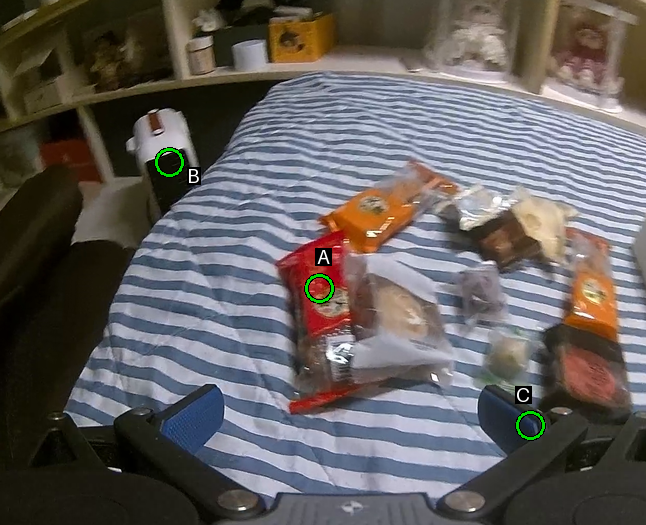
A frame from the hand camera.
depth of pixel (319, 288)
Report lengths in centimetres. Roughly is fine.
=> 27
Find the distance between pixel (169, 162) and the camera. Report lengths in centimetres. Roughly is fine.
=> 59
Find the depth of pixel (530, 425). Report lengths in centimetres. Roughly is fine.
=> 9
